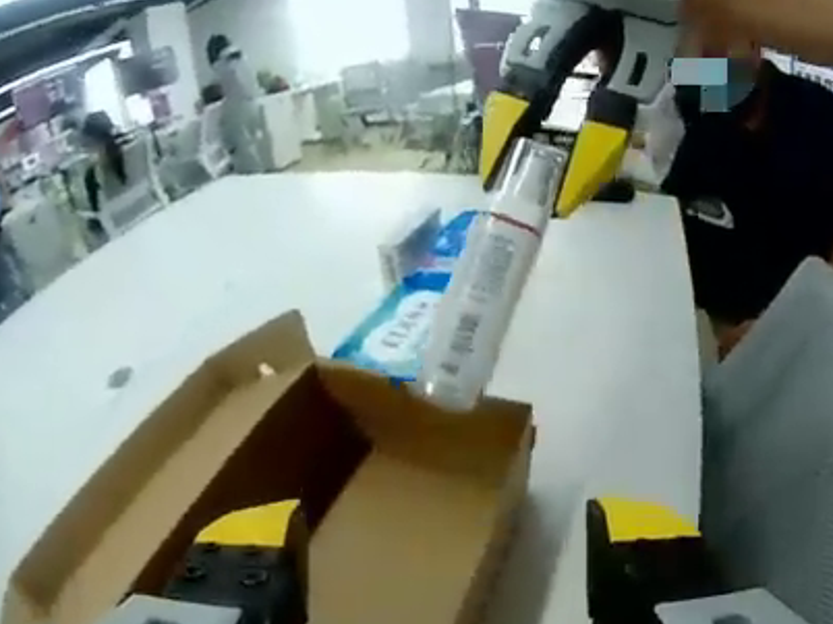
Give me the direct distance from the bottle @ [471, 320] to the box @ [413, 490]. Reply in plain English.
Answer: roughly 18.0 cm
Ignore everything else; how wide is the bottle @ [471, 320]? Reply in plain English.
Answer: Probably around 2.8 cm.
Camera-to-box @ [413, 490] range? Reply in plain English.
Answer: Roughly 29.7 cm from the viewpoint.
